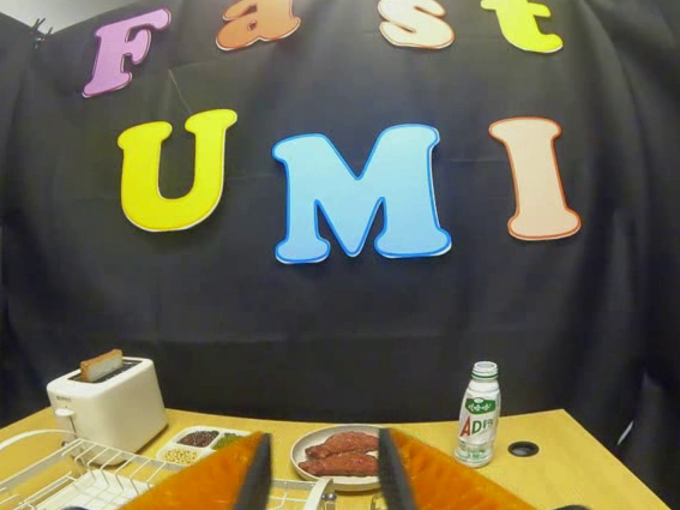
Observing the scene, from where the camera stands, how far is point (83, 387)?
484mm

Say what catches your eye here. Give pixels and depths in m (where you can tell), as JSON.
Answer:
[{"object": "white wire rack", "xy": [52, 474]}, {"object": "wooden tabletop", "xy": [603, 504], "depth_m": 0.323}, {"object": "white bottle", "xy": [479, 414], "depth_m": 0.498}, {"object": "white toaster", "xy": [108, 408], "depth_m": 0.487}, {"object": "divided tray", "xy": [202, 442], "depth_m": 0.590}]

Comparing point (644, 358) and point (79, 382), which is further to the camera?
point (644, 358)

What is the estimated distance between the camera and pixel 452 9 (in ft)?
2.525

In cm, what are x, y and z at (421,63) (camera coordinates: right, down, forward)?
(18.3, -49.3, 76.9)

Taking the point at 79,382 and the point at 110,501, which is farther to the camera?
the point at 79,382

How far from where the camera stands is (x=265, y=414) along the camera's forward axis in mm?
755

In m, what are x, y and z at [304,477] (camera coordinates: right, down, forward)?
(-0.051, 0.374, 0.491)

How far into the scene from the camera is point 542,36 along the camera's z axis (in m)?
0.736

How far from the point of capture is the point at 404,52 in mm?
774

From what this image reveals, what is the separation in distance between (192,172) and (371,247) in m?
0.433

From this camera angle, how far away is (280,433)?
0.674 metres

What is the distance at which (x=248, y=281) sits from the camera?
775 millimetres

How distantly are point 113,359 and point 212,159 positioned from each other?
0.512 metres

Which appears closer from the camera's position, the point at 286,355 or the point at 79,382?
the point at 79,382

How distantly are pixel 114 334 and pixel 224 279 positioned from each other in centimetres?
32.8

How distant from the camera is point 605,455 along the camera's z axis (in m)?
0.453

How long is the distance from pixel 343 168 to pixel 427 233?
0.728 feet
